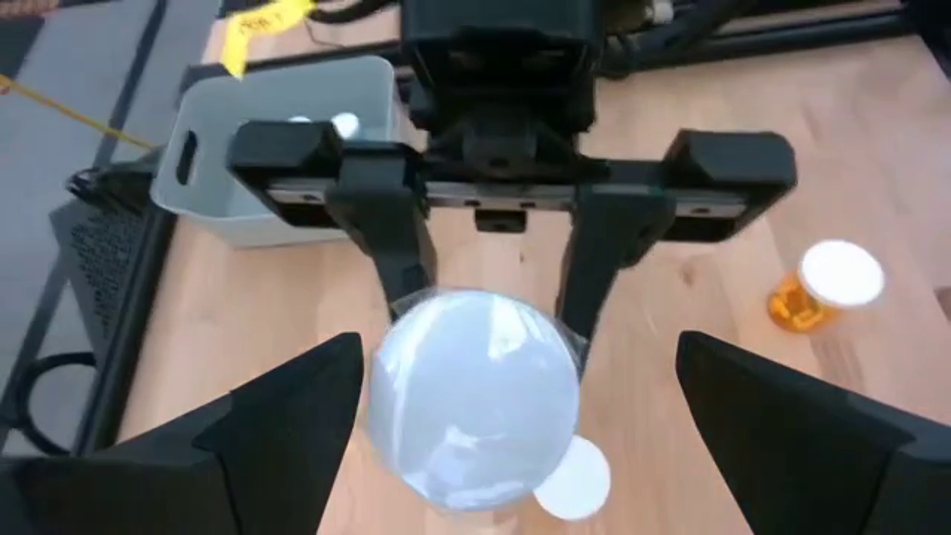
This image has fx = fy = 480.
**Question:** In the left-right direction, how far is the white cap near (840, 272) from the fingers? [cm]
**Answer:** right 21.2

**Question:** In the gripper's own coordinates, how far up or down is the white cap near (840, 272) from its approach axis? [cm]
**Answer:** down 4.5

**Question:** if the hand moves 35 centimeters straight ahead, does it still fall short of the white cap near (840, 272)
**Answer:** nope

